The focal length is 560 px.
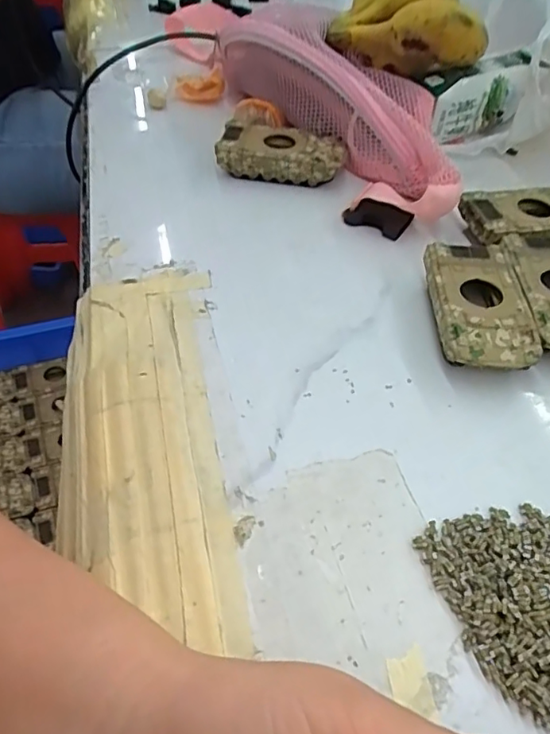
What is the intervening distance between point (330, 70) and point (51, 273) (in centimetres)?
116.9

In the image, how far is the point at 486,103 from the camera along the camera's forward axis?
0.487m

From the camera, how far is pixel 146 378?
29.5cm

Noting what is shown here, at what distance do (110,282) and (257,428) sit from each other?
148mm

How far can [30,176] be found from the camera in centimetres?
85.2

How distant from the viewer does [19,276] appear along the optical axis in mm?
1440

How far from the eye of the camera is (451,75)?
470mm

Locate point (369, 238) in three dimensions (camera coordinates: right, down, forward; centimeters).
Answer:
(6.7, -9.1, 40.2)

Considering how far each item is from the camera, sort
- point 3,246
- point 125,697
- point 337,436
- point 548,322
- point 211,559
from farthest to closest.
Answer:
point 3,246 > point 548,322 > point 337,436 > point 211,559 > point 125,697

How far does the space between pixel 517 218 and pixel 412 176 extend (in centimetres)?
8.5

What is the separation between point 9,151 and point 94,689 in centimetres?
87.0

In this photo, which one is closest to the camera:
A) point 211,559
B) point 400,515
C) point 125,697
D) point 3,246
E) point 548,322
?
point 125,697

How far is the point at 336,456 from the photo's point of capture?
0.275m

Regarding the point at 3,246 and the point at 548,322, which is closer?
the point at 548,322

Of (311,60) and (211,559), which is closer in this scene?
(211,559)

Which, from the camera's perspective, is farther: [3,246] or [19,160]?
[3,246]

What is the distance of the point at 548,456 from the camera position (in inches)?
10.94

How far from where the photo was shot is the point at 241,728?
125 millimetres

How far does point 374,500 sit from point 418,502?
2.1 centimetres

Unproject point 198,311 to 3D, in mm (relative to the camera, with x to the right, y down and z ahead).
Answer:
(-47, -34, 342)

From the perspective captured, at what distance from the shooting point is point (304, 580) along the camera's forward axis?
232 mm

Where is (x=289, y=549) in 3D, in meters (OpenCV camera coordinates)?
(0.006, 0.080, 0.240)

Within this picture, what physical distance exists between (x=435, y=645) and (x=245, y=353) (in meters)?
0.178
